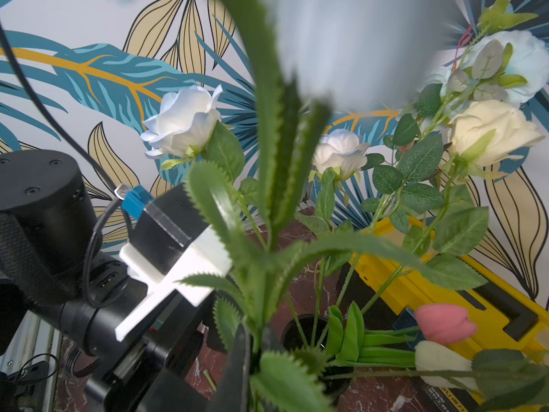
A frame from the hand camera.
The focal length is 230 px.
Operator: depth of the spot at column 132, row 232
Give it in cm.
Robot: 10.3
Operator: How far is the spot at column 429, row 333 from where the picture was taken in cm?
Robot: 24.5
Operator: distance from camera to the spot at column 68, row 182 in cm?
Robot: 12.1
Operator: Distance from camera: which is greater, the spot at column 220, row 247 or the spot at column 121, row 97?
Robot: spot at column 121, row 97
